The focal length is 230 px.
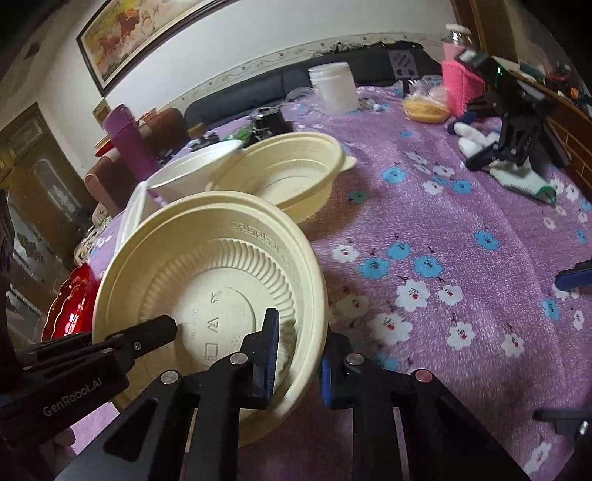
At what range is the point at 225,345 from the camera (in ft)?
0.435

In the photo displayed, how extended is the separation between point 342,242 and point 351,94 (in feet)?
1.181

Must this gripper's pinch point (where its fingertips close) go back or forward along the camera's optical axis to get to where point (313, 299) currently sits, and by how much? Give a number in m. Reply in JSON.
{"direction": "back", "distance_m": 0.038}

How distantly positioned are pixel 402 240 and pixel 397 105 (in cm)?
36.9

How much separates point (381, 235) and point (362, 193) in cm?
5.9

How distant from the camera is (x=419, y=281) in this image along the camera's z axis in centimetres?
14.3

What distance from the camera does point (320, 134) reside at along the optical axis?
0.226 m

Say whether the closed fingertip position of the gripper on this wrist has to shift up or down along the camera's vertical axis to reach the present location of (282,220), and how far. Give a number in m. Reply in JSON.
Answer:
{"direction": "up", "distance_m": 0.054}

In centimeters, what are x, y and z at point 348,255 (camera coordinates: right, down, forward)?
(4.4, 0.0, 17.6)

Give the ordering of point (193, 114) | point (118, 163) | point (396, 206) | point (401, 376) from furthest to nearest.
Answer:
1. point (193, 114)
2. point (118, 163)
3. point (396, 206)
4. point (401, 376)

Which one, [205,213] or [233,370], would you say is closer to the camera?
[233,370]

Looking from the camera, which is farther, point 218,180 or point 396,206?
point 218,180

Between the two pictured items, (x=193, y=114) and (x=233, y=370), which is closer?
(x=233, y=370)

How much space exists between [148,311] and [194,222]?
0.076m

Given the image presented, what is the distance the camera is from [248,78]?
1.251m

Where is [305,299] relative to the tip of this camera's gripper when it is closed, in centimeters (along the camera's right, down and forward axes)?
(0.4, -1.8, -3.6)

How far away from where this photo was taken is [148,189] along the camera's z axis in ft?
0.711

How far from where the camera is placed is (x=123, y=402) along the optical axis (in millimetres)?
84

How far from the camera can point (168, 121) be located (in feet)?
4.586

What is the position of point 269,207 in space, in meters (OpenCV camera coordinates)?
(-0.012, -0.027, 0.122)

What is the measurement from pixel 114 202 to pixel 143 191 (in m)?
1.277

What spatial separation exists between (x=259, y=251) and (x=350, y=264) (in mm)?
71

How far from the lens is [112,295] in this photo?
118 millimetres

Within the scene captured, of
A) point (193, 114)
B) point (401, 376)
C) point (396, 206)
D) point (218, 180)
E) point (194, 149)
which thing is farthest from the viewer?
point (193, 114)

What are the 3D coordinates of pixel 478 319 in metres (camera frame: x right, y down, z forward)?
(0.123, 0.042, 0.108)

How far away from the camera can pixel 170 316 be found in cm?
14.8

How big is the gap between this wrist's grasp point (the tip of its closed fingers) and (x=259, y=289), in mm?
31
